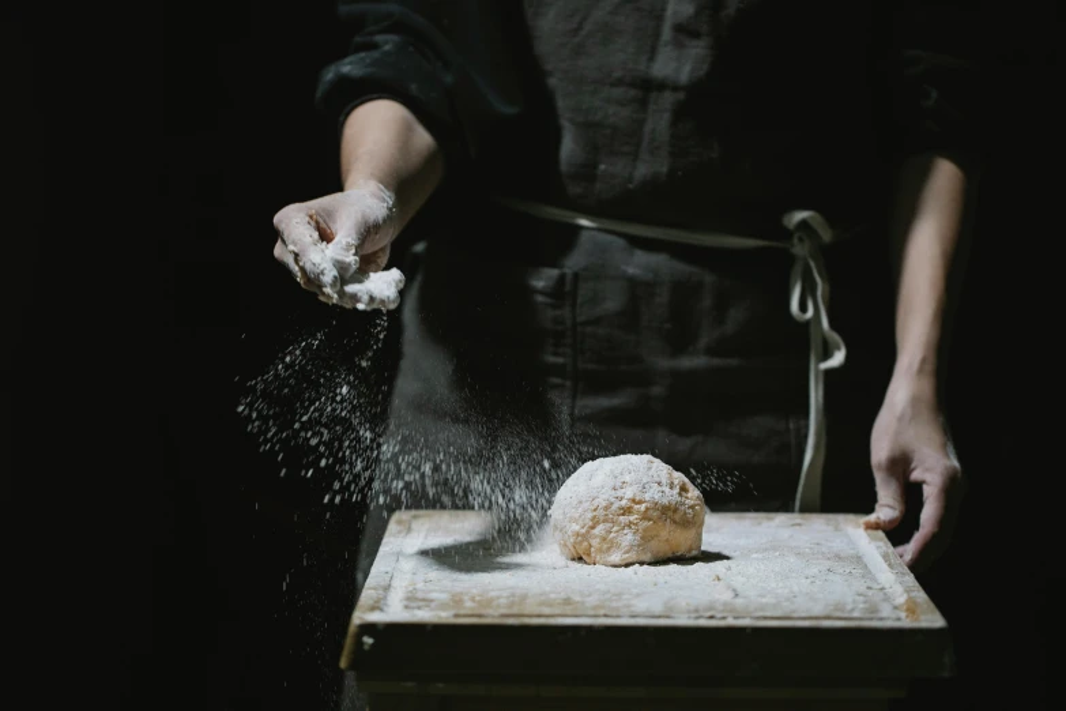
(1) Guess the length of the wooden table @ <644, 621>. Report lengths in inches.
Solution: Estimated 17.7 in.
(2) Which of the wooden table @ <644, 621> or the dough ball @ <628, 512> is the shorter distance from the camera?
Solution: That's the wooden table.
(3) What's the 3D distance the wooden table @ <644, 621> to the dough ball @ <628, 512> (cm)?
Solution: Just about 19.8 cm.
